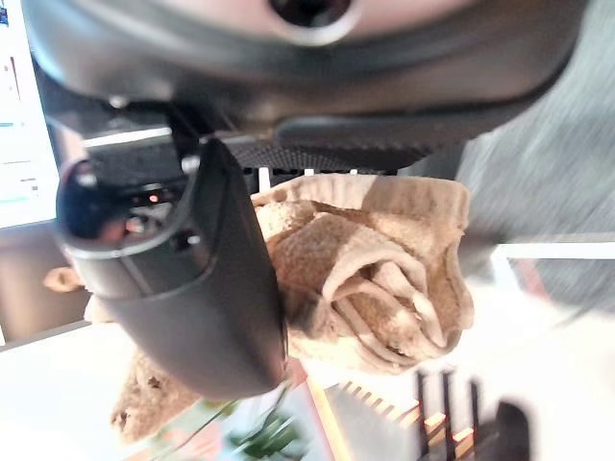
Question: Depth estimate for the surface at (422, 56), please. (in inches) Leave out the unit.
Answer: 1.7

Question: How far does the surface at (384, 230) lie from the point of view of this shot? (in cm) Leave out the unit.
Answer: 9.8

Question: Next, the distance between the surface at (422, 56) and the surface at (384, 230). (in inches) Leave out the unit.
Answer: 2.4

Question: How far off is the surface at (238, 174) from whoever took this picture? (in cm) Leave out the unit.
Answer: 6.6

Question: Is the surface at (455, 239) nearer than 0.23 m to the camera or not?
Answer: yes

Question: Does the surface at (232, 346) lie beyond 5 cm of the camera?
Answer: yes

